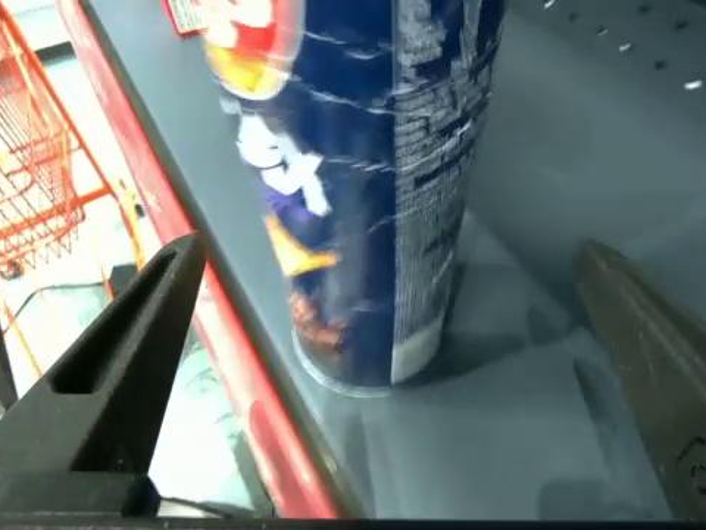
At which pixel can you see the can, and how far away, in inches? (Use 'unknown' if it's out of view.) (375, 192), 5 inches
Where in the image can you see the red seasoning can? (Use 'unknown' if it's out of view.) unknown
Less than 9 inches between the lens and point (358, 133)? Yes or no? Yes
